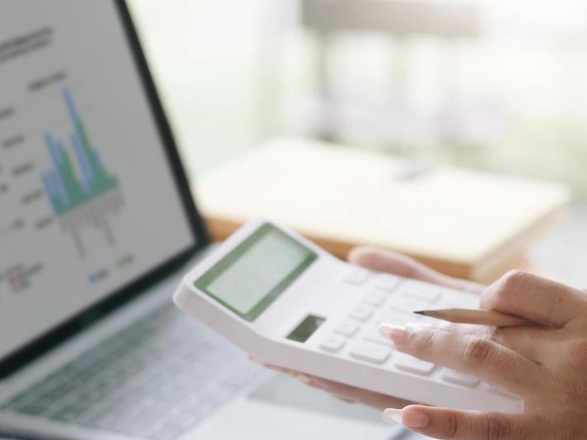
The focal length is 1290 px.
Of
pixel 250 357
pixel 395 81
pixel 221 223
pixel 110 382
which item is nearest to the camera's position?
pixel 250 357

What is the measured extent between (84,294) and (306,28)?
1.89 m

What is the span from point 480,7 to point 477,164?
76 cm

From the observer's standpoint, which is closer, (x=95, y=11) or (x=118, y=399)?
(x=118, y=399)

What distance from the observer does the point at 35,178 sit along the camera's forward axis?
3.36ft

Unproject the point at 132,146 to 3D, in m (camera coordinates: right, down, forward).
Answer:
(-0.14, -0.06, 1.13)

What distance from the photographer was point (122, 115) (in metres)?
1.12

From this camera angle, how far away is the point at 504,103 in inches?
150

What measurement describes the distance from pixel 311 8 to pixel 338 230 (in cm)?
168

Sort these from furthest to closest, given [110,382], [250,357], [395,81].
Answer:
[395,81]
[110,382]
[250,357]

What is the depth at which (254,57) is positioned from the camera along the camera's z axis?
3902 millimetres

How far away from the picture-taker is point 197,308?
0.77 m

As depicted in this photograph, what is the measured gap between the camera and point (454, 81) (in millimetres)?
3617

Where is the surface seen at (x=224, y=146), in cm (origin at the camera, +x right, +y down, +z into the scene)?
(-19, -20, 356)

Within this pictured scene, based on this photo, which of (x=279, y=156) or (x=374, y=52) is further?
(x=374, y=52)

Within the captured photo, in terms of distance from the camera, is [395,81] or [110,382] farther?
[395,81]

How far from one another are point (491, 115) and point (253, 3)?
108 cm

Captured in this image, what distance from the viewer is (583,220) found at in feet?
10.8

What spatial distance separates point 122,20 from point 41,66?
4.4 inches

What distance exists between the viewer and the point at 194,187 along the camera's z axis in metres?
1.33

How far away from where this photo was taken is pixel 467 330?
703 millimetres

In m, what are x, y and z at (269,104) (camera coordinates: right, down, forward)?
(-0.06, -0.32, 3.58)

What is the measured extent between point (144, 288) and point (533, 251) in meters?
2.07
